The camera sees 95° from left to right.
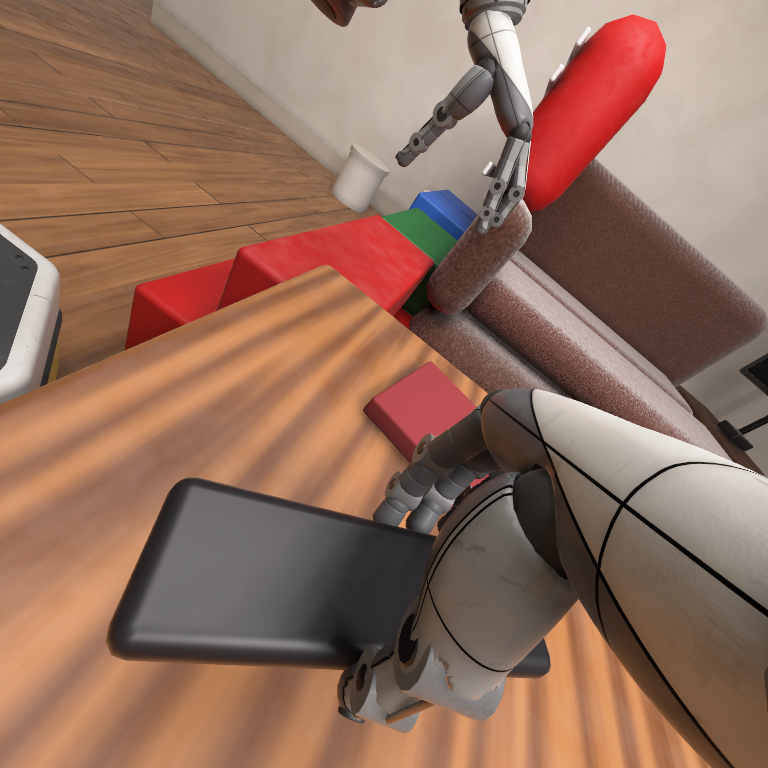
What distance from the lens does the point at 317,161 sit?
2.587m

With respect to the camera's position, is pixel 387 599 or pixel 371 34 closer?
pixel 387 599

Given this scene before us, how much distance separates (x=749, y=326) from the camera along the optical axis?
1579 mm

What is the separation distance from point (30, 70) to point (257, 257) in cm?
164.4

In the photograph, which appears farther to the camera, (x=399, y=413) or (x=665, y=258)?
(x=665, y=258)

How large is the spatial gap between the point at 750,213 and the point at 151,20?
13.651ft

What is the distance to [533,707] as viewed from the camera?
0.272 meters

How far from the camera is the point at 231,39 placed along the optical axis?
240.7cm

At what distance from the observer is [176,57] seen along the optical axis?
7.556 ft

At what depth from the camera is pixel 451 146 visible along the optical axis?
2310 millimetres

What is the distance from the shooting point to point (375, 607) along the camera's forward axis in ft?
0.474

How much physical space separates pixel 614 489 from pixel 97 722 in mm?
232

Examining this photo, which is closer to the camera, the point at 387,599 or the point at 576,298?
the point at 387,599

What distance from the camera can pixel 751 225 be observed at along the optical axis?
6.700 feet

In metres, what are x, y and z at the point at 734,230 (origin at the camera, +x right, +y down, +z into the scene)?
(2.100, -0.920, 2.076)

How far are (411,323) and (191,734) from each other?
3.212ft

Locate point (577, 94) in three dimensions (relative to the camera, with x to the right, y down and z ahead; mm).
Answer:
(622, -931, 1114)

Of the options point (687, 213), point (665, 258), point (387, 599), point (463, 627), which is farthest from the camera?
point (687, 213)

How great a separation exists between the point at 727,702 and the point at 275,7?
339.9 cm

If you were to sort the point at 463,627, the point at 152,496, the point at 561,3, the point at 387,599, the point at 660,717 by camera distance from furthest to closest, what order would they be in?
the point at 561,3
the point at 660,717
the point at 152,496
the point at 387,599
the point at 463,627

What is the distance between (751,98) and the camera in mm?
1810

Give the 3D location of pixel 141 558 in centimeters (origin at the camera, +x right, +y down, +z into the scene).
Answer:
(-8.2, 5.9, 11.7)

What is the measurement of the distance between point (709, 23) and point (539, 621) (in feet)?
9.710
